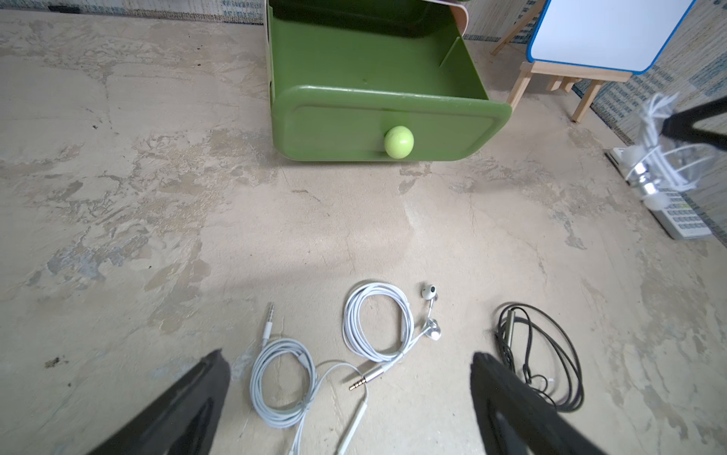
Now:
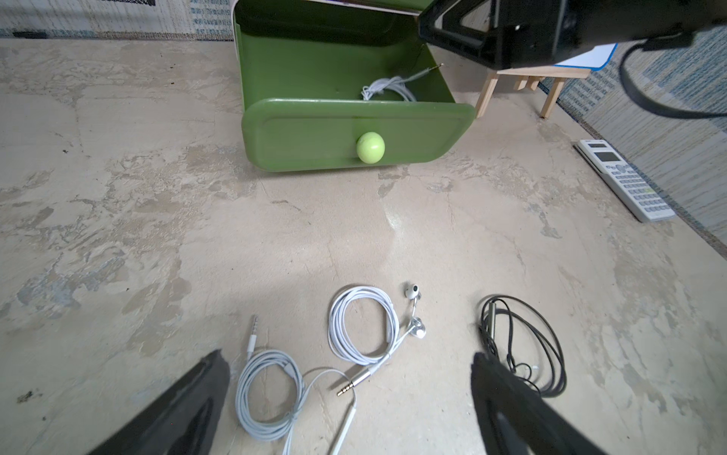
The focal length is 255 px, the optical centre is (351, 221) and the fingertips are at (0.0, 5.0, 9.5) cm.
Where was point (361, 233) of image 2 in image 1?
[380, 229]
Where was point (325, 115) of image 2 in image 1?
[355, 105]
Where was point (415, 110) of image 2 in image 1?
[449, 105]
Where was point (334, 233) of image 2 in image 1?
[353, 227]
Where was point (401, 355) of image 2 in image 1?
[415, 356]
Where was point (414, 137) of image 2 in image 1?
[444, 135]
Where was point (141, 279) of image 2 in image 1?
[163, 258]
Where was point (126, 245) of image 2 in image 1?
[150, 224]
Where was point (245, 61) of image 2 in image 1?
[275, 46]
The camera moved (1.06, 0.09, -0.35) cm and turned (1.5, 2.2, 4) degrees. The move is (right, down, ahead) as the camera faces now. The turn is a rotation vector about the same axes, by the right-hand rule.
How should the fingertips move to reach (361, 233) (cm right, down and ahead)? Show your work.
Match in image 1: (380, 229)
Lens distortion: small
Corrected for the turn = (380, 229) rotated by (-1.5, -2.2, -4) degrees = (371, 234)
Parallax in x = 371 - 361 = 10 px
Pixels from centre = 371 - 351 = 20 px
Depth = (focal length × move right - pixels from centre × move ahead) / parallax = (255 × 1.06 - 20 × (-0.35)) / 10 = (270.3 - (-7)) / 10 = 277.3 / 10 = 27.7 cm
Right of the camera = (x - centre x) × depth / focal length = (361 - 351) × 27.7 / 255 = 1.1 cm
Down from the camera = (y - centre y) × depth / focal length = (233 - 221) × 27.7 / 255 = 1.3 cm
Offset = (right, down, depth) - fingertips = (1.1, 1.3, 27.7) - (0.0, 5.0, 9.5) = (1.1, -3.7, 18.2) cm
Between the fingers? no
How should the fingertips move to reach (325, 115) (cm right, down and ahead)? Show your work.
Match in image 1: (355, 105)
Lens distortion: small, but non-square pixels can throw off triangulation
Estimated depth ≈ 18.0 cm
Right of the camera ≈ -1.8 cm
Down from the camera ≈ -7.0 cm
Offset = (right, down, depth) - fingertips = (-1.8, -7.0, 18.0) - (0.0, 5.0, 9.5) = (-1.8, -12.0, 8.5) cm
Between the fingers? no
